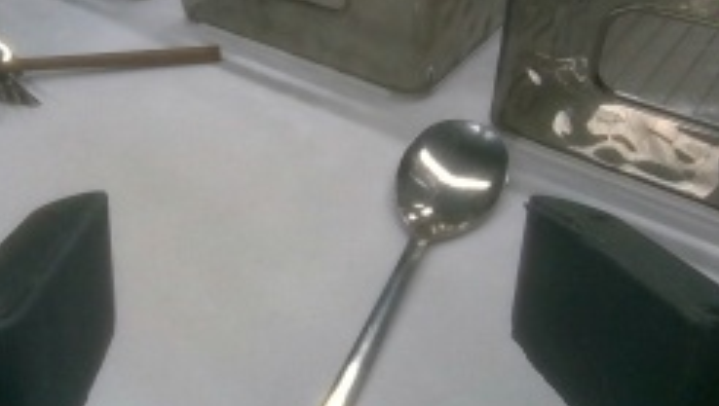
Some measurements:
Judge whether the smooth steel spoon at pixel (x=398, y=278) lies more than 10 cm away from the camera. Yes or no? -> Yes.
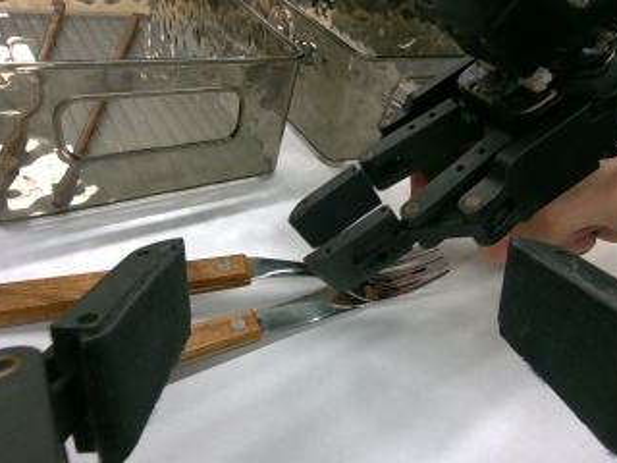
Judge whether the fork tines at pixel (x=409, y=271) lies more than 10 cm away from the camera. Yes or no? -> Yes.
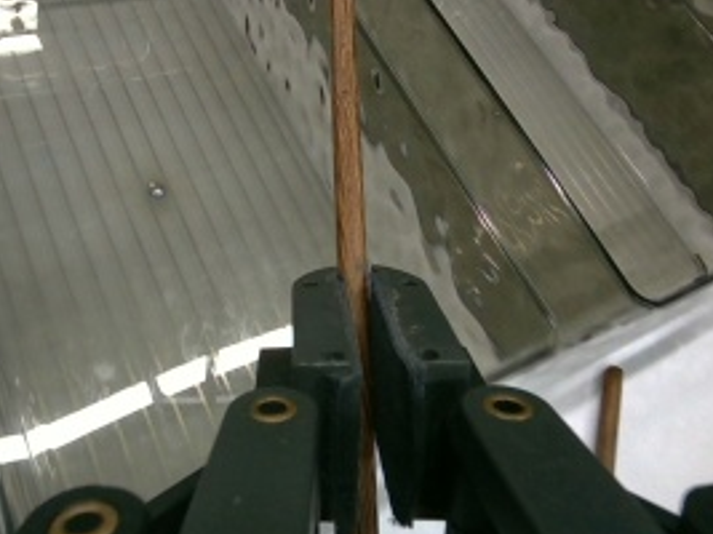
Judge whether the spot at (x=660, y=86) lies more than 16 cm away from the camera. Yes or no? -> Yes.
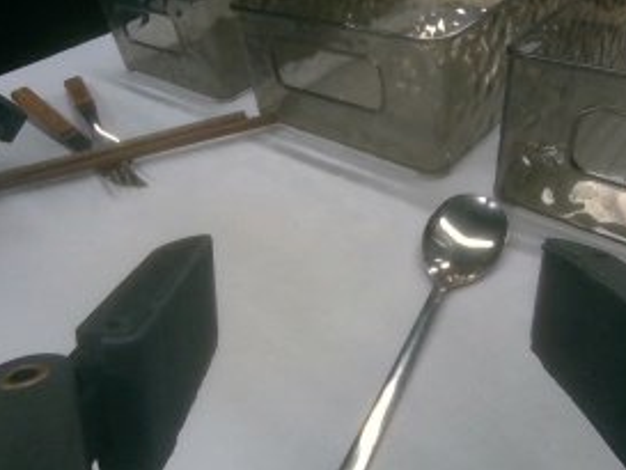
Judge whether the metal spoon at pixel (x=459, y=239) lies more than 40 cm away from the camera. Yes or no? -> No.
